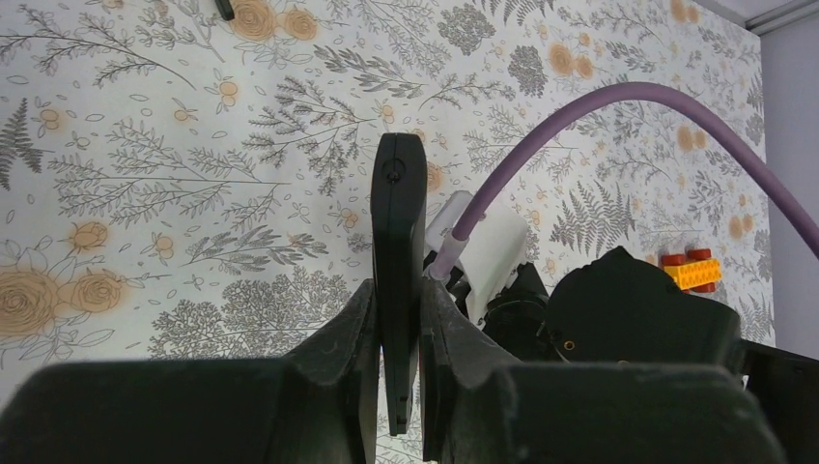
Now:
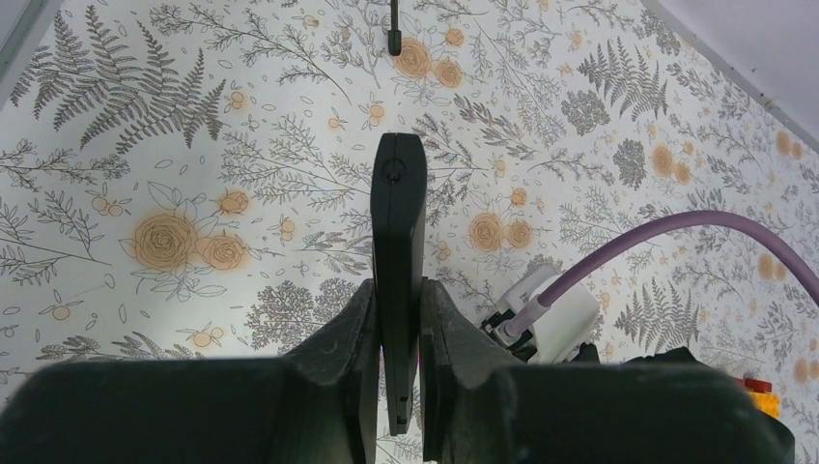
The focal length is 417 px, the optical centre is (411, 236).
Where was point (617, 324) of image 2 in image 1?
[553, 237]
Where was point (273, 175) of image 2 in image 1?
[127, 192]
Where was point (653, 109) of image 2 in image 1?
[538, 7]
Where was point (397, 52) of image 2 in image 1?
[231, 15]
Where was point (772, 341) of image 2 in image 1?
[704, 209]
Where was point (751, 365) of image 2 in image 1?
[690, 237]
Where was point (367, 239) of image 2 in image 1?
[260, 230]
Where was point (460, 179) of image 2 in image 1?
[346, 137]
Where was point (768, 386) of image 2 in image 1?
[707, 252]
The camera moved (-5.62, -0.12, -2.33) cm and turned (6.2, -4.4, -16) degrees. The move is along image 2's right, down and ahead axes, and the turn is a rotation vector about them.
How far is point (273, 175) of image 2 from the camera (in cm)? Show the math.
Match in image 1: (127, 192)
Lens distortion: small
Corrected for the turn = (127, 192) rotated by (-6.2, 4.4, 16) degrees = (190, 170)
Parallax in x = 190 - 273 = -83 px
Pixels from centre = 190 - 411 = -221 px
Depth = (focal length * move right - pixels from centre * move ahead) / parallax = (417 * (-5.62) - (-221) * (-2.33)) / (-83) = (-2343.54 - 514.93) / (-83) = -2858.47 / (-83) = 34.4 cm
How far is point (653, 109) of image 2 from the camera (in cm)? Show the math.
Match in image 1: (538, 7)
Lens distortion: small
Corrected for the turn = (538, 7) rotated by (-6.2, 4.4, 16) degrees = (618, 103)
Parallax in x = 618 - 653 = -35 px
Pixels from centre = 618 - 411 = 207 px
Depth = (focal length * move right - pixels from centre * move ahead) / parallax = (417 * (-5.62) - 207 * (-2.33)) / (-35) = (-2343.54 - (-482.31)) / (-35) = -1861.23 / (-35) = 53.2 cm
